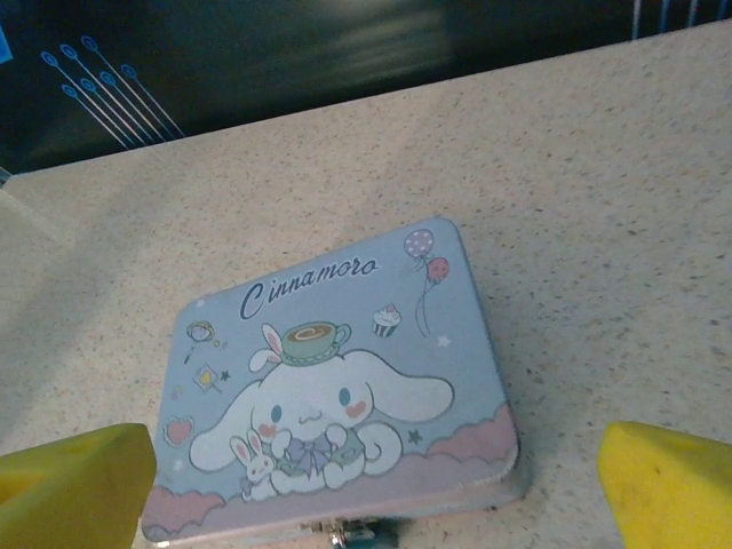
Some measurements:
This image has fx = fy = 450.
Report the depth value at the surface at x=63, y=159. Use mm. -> About 678 millimetres.
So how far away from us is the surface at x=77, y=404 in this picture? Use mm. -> Around 375 millimetres.
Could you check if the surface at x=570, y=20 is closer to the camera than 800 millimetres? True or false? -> true
